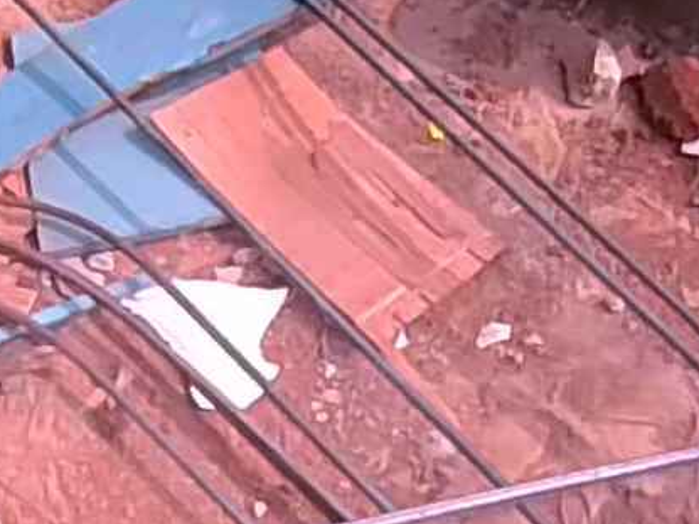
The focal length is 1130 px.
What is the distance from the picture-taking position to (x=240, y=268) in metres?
0.825

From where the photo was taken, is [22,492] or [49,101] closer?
[22,492]

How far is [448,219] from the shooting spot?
2.753ft

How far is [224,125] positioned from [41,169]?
0.474ft

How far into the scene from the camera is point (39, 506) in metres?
0.738

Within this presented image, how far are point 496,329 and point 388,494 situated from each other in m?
0.144

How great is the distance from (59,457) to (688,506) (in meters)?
0.405

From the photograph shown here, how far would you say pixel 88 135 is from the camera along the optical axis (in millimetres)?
866

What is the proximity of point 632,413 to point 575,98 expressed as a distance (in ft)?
0.895

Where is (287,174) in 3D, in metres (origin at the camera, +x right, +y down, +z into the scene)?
(-0.047, -0.066, 0.846)

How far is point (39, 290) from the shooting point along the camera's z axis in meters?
0.798

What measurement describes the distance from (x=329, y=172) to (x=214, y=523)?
0.891 feet

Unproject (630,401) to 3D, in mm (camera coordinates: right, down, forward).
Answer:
(186, 92, 776)

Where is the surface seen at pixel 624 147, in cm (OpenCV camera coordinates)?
(21.4, -9.0, 89.4)

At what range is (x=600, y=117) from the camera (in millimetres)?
907

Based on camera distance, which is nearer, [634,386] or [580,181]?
[634,386]

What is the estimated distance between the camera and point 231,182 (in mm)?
830

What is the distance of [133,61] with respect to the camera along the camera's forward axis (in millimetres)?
842

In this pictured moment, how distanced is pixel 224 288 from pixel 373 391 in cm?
13.1

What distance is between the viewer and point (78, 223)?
2.732 feet
